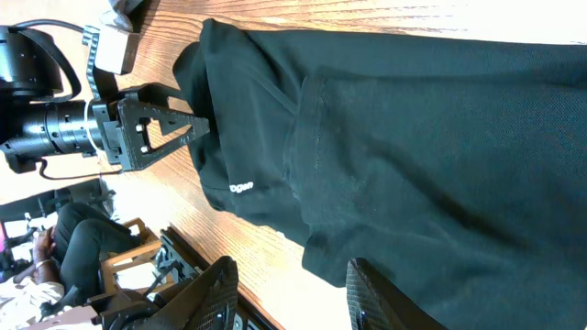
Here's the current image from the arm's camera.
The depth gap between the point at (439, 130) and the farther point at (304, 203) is 8 cm.
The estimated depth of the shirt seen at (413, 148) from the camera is 22 cm.
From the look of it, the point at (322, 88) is 25 cm from the camera.
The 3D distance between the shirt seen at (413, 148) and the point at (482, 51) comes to 7 cm.
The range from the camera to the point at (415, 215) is 22 cm.
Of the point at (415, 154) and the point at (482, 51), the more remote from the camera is the point at (415, 154).
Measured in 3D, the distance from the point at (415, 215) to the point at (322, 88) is 13 cm.
